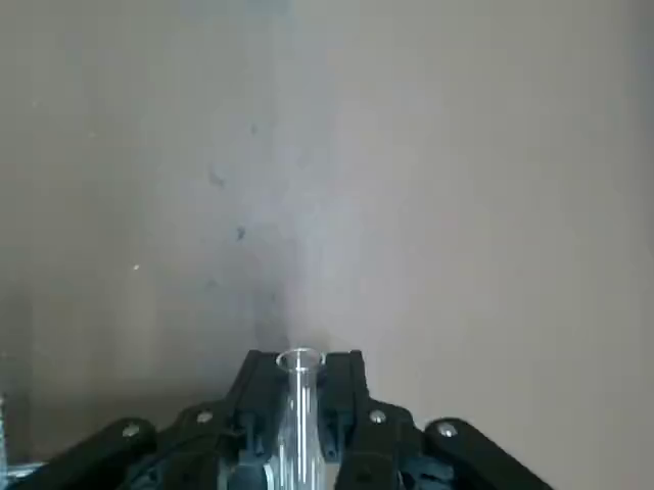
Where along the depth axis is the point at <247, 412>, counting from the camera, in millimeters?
106 mm
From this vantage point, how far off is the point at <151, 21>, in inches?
9.0 in
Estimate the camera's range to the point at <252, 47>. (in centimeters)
23.6 cm
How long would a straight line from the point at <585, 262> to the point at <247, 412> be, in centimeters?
23.9 cm
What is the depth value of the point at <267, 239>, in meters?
0.224 m
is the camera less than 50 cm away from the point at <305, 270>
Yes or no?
yes
